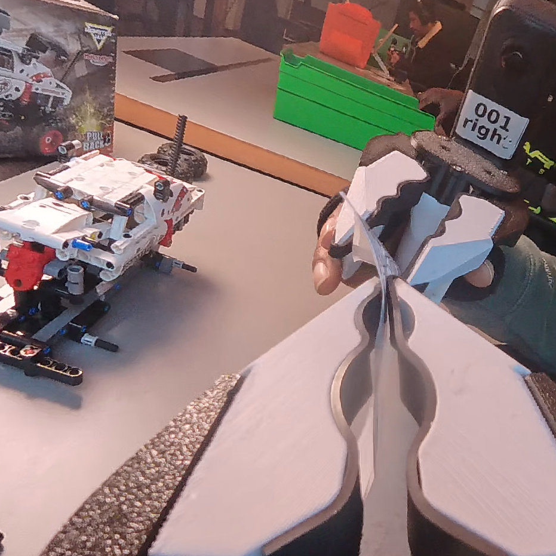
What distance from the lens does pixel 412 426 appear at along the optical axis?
0.34 metres

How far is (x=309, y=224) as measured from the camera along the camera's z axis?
2.035 ft

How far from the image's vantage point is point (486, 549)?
5.7 cm

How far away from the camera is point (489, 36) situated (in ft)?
0.82

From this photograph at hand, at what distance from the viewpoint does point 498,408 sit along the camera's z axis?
7.9 centimetres

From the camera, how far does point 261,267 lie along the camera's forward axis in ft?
1.61

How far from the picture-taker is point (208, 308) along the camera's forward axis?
41.0 cm

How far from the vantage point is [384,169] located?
0.24m

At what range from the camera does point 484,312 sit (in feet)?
1.23
